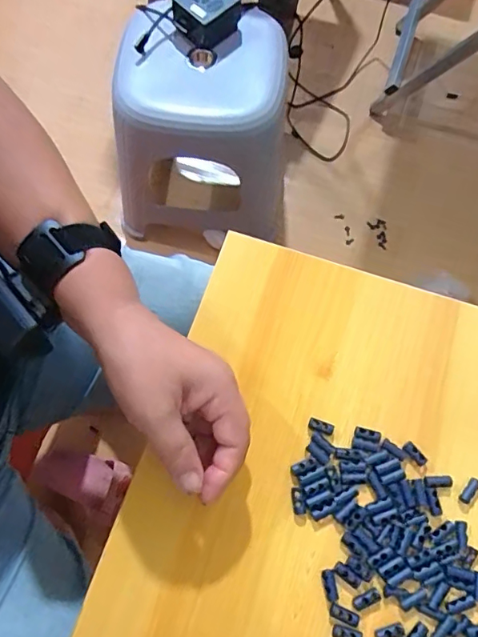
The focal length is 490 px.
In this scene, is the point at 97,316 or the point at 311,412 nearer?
the point at 97,316

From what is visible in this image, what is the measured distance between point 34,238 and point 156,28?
0.572 metres

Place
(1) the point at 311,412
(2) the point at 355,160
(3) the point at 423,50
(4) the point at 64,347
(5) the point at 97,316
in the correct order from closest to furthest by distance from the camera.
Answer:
(5) the point at 97,316
(1) the point at 311,412
(4) the point at 64,347
(2) the point at 355,160
(3) the point at 423,50

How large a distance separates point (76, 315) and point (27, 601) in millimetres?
243

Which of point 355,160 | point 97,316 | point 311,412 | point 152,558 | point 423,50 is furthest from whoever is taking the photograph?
point 423,50

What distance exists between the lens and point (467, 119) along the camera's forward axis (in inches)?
43.57

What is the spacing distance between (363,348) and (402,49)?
104.5cm

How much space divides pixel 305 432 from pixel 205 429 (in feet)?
0.244

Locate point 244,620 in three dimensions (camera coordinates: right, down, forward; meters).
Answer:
(0.003, 0.191, 0.307)

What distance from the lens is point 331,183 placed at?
99.3cm

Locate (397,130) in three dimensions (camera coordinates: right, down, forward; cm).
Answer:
(34.0, -40.4, 106.1)

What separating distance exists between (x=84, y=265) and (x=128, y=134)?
484 millimetres

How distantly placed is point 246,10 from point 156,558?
0.752 metres

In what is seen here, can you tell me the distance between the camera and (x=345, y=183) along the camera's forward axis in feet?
3.240

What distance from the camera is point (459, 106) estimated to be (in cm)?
110.3

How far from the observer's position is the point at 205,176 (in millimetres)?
997

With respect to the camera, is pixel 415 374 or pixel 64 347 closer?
pixel 415 374

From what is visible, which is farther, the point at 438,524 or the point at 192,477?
the point at 438,524

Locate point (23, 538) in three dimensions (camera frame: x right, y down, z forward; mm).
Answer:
(-184, 189, 414)

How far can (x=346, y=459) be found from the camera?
0.340 meters

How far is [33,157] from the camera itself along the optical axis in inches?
12.52

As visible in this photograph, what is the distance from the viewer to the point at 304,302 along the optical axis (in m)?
0.386

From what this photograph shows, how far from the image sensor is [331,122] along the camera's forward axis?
3.505ft
